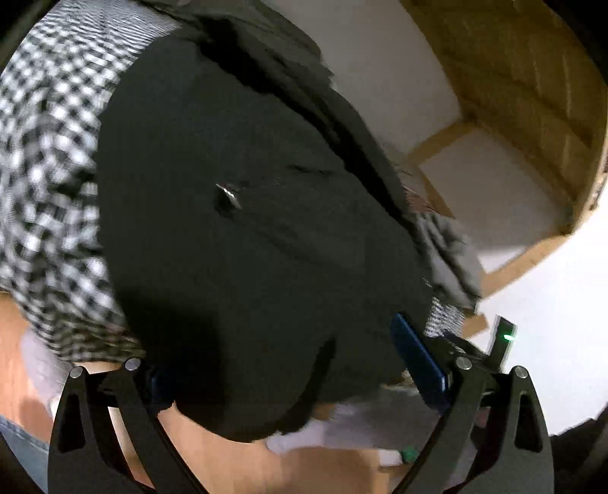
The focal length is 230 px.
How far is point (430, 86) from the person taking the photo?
1.182 meters

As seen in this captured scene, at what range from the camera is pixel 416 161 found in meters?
1.615

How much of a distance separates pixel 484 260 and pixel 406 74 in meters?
1.300

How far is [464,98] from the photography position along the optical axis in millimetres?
1186

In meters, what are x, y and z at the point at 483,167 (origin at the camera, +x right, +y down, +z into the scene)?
(1.244, -0.601, 1.206)

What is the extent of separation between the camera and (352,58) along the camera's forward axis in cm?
105.2

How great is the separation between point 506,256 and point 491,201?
37.8 cm

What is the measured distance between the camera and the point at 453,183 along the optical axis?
136.8 centimetres

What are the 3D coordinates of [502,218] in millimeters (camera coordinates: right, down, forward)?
(1211, -219, 1051)

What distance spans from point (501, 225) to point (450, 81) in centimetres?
108.5

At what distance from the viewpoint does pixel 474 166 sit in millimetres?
1265

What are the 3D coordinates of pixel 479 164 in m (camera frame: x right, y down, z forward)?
(1.234, -0.635, 1.235)

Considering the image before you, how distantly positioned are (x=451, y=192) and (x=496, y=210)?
361 millimetres

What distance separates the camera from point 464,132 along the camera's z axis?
1352mm

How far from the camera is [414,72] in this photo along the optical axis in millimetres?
1102

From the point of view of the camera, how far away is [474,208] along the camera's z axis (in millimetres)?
1214
